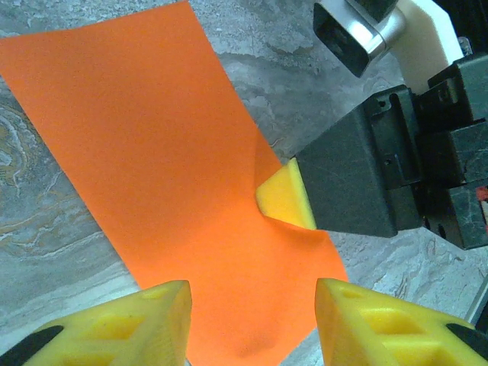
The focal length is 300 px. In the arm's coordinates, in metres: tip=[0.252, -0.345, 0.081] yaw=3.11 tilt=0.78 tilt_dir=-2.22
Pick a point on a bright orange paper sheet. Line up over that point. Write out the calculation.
Bright orange paper sheet: pixel (130, 98)
Going straight down, the gripper lands at: (187, 271)
Offset right in the image ~ -0.033 m
Offset up in the image ~ 0.083 m
Image right, in the arm's axes = (cos(yaw), sin(yaw)) = (cos(3.11), sin(3.11)) = (-1.000, 0.032)
Image up, in the arm's axes = (-sin(yaw), cos(yaw)) = (-0.032, -1.000)
Move = offset right * image right + offset up * image up = -0.033 * (-1.000, 0.032) + 0.083 * (-0.032, -1.000) = (0.030, -0.084) m
Goal = tip + move = (0.252, -0.345) + (0.030, -0.084) = (0.282, -0.429) m
Distance to move = sqrt(0.030**2 + (-0.084)**2) = 0.089 m
Lined up before moving (within 0.02 m)? 0.089 >= 0.02, so no
